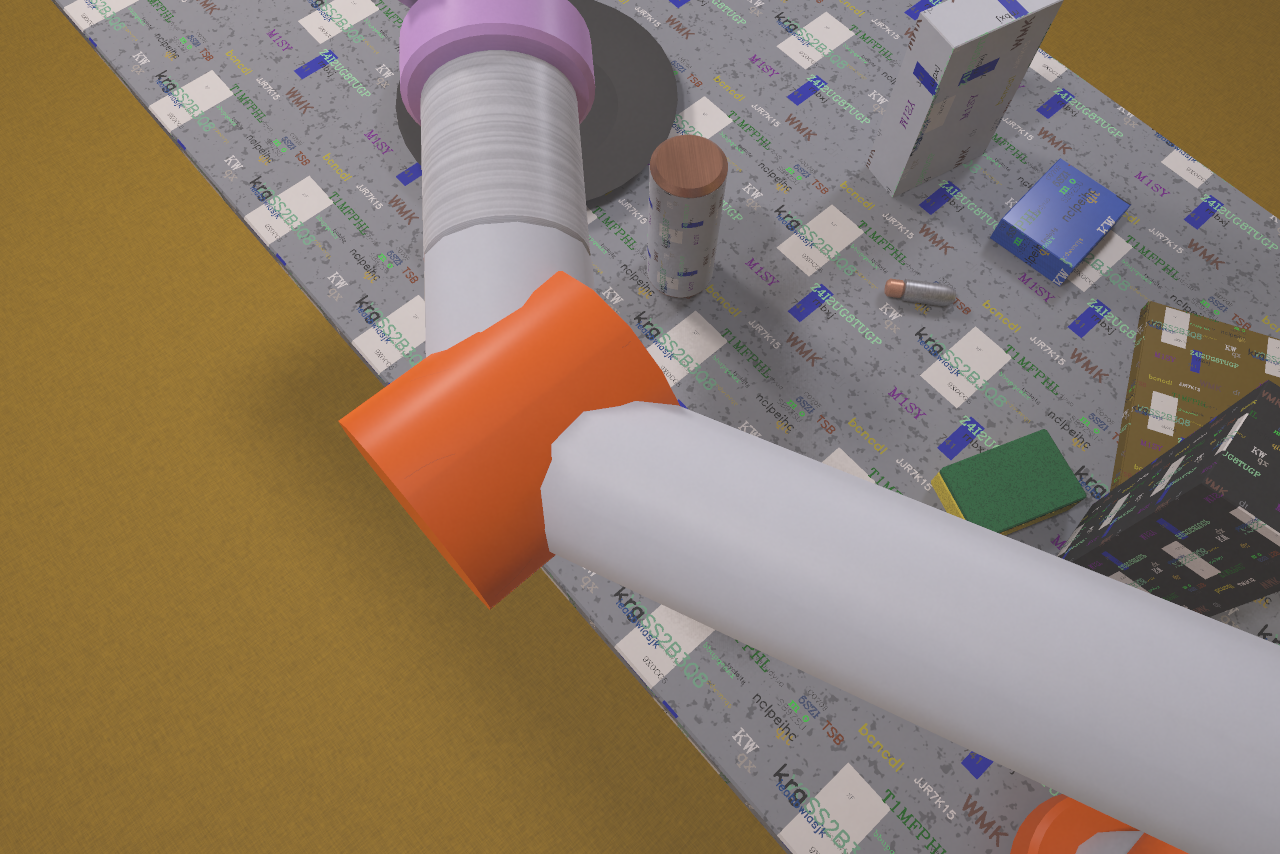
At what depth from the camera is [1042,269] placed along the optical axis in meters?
0.740

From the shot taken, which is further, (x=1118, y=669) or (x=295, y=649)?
(x=295, y=649)

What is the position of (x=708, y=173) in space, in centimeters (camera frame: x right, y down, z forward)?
(4.6, -16.9, 61.6)

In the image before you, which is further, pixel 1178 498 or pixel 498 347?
pixel 1178 498

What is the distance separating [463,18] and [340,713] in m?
1.072

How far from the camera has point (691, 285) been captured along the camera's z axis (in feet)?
2.340

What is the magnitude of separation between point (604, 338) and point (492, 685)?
1.020 metres

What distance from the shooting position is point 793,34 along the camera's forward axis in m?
0.847

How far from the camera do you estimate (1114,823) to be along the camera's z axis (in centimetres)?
54.8

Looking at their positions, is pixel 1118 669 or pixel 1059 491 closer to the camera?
pixel 1118 669

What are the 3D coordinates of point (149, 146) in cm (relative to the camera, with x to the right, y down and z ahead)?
(-84.8, -48.5, 159.3)

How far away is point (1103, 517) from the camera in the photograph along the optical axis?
1.974 feet

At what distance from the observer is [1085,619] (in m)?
0.253

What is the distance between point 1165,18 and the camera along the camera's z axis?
1.738 metres

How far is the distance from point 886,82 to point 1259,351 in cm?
37.6

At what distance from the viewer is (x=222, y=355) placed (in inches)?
56.31

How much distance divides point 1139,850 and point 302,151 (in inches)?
30.33

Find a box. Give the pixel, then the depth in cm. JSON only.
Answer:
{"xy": [1197, 515], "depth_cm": 47.7}
